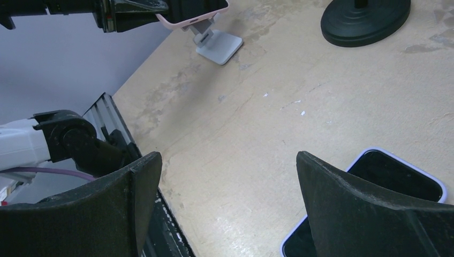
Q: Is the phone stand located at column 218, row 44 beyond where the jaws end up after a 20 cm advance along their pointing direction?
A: Yes.
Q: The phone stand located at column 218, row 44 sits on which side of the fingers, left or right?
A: Left.
